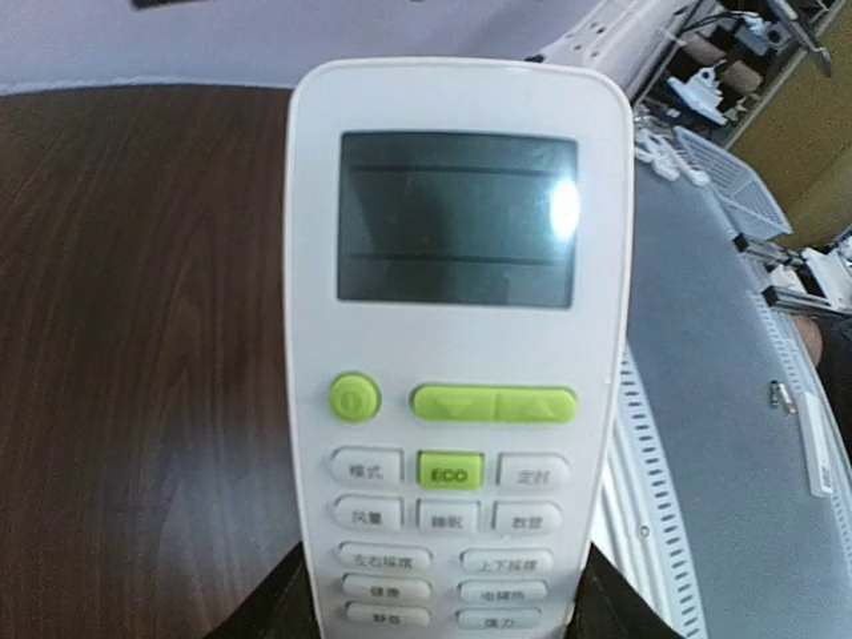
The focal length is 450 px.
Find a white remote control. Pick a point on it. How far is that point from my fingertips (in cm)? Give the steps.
Where the fingertips would meet: pixel (442, 565), depth ≈ 9.3 cm
White remote control: pixel (459, 216), depth ≈ 6.3 cm
Forward = object depth - fingertip depth = 6.3 - 9.3 = -3.0 cm
Right of the fingertips ≈ 0.2 cm
Down from the fingertips ≈ -7.0 cm
Total distance = √(forward² + right² + down²) = √((-3.0)² + 0.2² + (-7.0)²) = 7.6 cm
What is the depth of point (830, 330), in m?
0.628
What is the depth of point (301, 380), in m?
0.069
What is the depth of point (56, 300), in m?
0.269
